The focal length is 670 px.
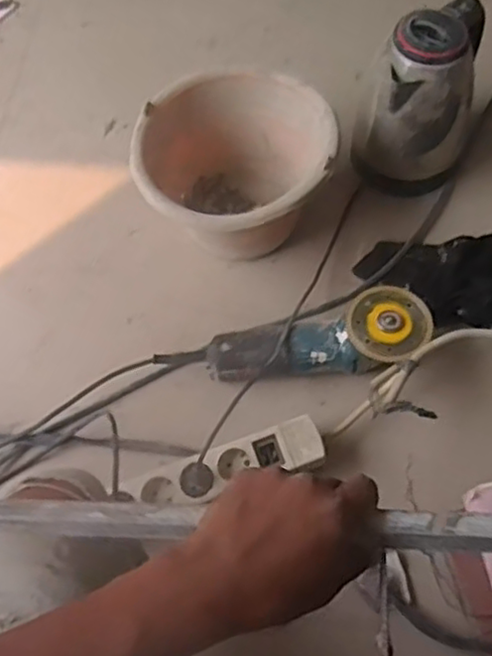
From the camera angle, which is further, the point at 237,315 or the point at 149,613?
the point at 237,315

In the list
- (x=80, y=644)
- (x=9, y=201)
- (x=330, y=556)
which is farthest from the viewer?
(x=9, y=201)

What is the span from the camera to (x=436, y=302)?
33.35 inches

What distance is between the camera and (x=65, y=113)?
41.44 inches

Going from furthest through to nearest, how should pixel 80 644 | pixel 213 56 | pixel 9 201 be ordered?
pixel 213 56 → pixel 9 201 → pixel 80 644

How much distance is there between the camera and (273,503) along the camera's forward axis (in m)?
0.383

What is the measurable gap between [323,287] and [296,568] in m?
0.547

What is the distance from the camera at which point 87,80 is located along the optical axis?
42.64 inches

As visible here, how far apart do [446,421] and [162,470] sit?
0.350 m

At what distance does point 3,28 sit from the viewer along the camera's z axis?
3.737 ft

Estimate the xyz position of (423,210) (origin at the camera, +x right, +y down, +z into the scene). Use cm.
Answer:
(25.2, -16.7, 94.1)

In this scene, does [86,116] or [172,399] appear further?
[86,116]

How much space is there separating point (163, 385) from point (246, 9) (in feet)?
2.285

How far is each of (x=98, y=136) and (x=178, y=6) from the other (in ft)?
1.007

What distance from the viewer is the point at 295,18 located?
112.4 centimetres

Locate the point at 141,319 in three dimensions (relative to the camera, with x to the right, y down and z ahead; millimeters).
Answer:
(-139, -12, 889)

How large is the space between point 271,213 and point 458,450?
365mm

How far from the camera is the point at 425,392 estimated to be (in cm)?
82.5

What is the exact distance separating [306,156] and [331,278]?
0.170m

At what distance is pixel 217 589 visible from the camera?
14.00 inches

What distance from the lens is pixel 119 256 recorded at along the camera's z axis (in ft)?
3.008

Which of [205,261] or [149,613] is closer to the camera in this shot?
[149,613]

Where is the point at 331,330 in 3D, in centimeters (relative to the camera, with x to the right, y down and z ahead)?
(10.4, 0.4, 80.9)
